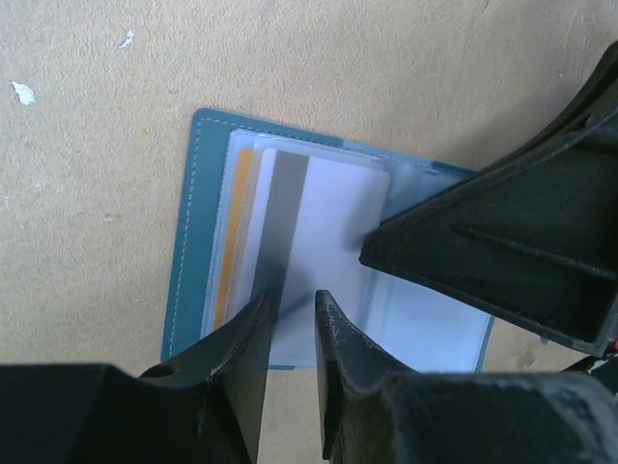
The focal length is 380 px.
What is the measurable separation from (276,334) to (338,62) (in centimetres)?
11.4

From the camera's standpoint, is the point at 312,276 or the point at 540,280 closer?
the point at 540,280

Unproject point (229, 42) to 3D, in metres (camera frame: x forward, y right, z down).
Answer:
(0.133, -0.030, -0.069)

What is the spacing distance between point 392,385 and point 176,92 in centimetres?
13.0

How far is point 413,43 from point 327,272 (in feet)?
0.33

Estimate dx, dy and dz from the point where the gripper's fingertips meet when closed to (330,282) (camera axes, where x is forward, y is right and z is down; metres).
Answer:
(0.012, 0.015, -0.005)

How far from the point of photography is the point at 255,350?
0.10 m

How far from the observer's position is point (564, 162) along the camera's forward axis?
11.2cm

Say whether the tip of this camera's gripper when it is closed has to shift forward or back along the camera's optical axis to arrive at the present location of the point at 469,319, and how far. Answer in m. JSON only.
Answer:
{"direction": "forward", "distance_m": 0.047}

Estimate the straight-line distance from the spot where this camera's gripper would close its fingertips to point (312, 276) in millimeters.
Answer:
14

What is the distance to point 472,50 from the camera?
0.534ft

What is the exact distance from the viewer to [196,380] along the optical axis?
0.210ft

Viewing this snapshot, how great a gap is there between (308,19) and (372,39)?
0.03 meters

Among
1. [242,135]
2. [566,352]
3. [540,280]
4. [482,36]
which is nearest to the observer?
[540,280]

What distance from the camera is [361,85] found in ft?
0.50

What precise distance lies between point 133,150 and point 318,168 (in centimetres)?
6.8

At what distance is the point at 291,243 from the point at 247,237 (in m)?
0.02

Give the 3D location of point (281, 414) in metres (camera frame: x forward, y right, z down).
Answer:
(0.180, -0.016, 0.086)

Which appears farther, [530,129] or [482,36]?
[530,129]

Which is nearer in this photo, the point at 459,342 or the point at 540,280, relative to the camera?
the point at 540,280

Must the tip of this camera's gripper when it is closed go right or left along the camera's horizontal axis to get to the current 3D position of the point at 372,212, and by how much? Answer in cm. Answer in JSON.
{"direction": "right", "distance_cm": 3.3}

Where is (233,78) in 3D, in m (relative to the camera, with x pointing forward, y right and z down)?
(0.137, -0.030, -0.057)

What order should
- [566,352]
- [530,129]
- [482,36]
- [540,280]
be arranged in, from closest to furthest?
[540,280] < [482,36] < [530,129] < [566,352]

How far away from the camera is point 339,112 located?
15.2 centimetres

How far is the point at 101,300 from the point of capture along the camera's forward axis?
142mm

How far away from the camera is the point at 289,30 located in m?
0.14

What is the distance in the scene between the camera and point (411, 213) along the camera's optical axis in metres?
0.14
